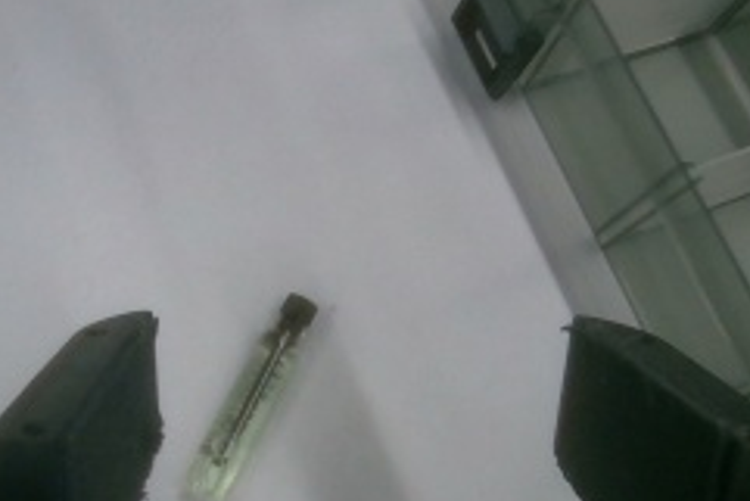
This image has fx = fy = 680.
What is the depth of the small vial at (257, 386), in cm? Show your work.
Physical size ≈ 5.3 cm
Endpoints: (201, 500), (303, 296)
Size in pixels = sqrt((303 - 201)^2 + (500 - 296)^2) = 228 px
Depth = focal length * physical size / size in pixels = 680 * 5.3 / 228 = 15.8 cm
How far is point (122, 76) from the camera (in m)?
0.181
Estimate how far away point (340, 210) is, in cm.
17.5
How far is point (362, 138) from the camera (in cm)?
18.1
